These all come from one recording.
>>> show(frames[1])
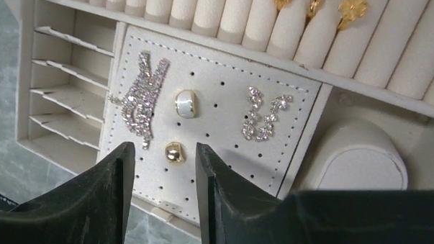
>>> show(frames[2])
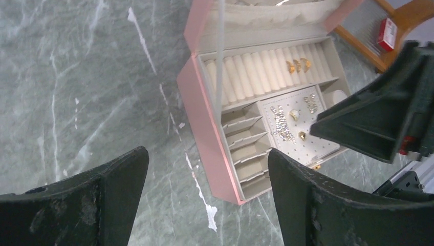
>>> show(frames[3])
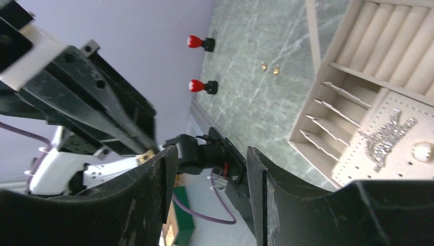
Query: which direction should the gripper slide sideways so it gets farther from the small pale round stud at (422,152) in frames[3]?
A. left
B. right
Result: A
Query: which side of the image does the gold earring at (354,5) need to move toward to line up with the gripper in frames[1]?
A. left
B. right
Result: A
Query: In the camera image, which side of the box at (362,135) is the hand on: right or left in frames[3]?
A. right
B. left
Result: B
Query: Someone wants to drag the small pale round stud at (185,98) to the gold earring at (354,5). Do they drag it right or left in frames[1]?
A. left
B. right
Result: B
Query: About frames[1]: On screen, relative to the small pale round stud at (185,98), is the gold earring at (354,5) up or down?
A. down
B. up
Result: B
